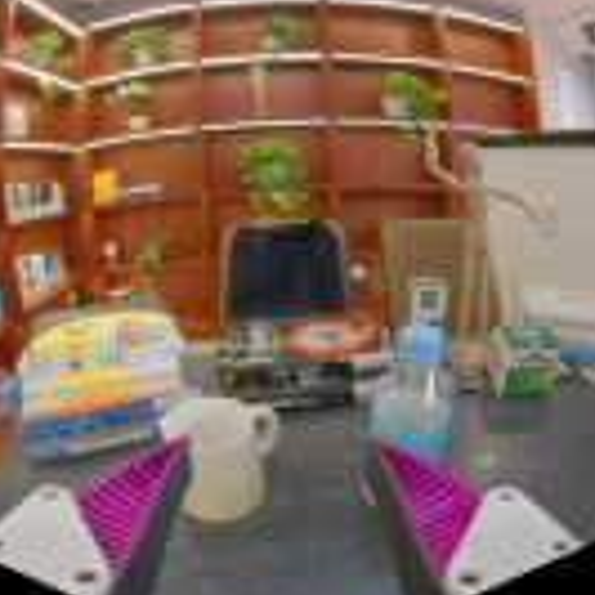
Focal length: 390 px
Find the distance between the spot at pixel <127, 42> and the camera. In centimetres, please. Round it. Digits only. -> 193
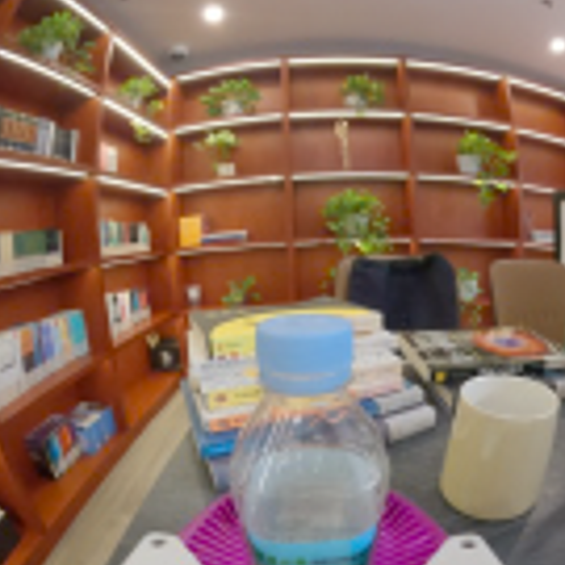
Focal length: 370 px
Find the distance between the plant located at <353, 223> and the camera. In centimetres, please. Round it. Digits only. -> 224
